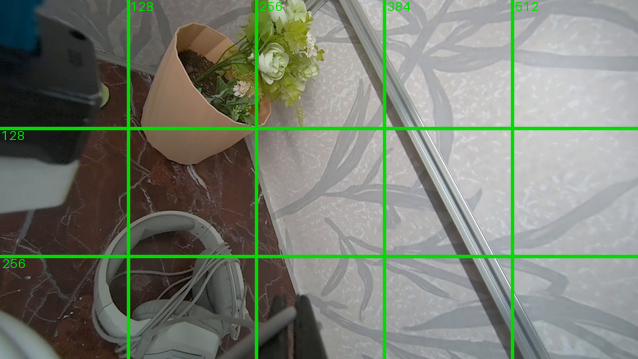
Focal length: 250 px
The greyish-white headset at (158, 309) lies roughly 27.9 centimetres from the fingertips.
